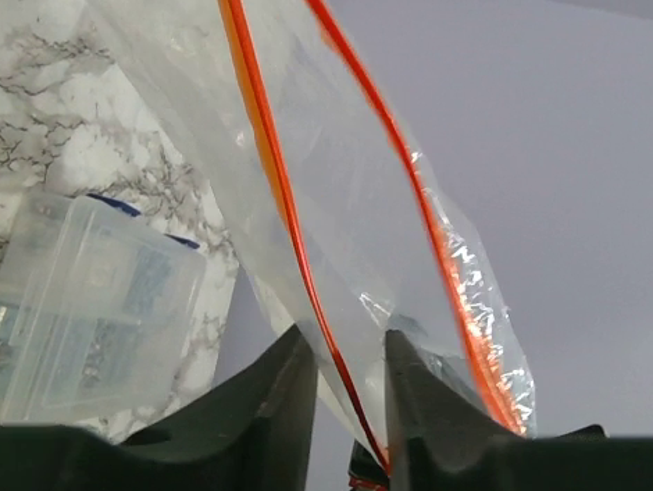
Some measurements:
Q: What's the range from the camera to pixel (532, 213)?
a) 73.9 centimeters
b) 39.6 centimeters
A: a
Q: I'm trying to figure out if pixel (160, 405) or pixel (57, 191) is closer to the camera. Which?
a) pixel (57, 191)
b) pixel (160, 405)
A: a
Q: Looking at this photo, what's the depth of pixel (384, 24)?
a) 128.2 centimeters
b) 77.9 centimeters
A: b
Q: Find the distance between pixel (217, 248) and the camera.
a) 66.6 centimeters
b) 253.9 centimeters
c) 130.0 centimeters
A: a
Q: What's the range from the camera to pixel (2, 192)?
a) 162.7 centimeters
b) 53.8 centimeters
c) 30.9 centimeters
d) 93.5 centimeters
A: c
Q: How far does the camera sit from pixel (191, 228)?
a) 57.2 centimeters
b) 121.4 centimeters
A: a
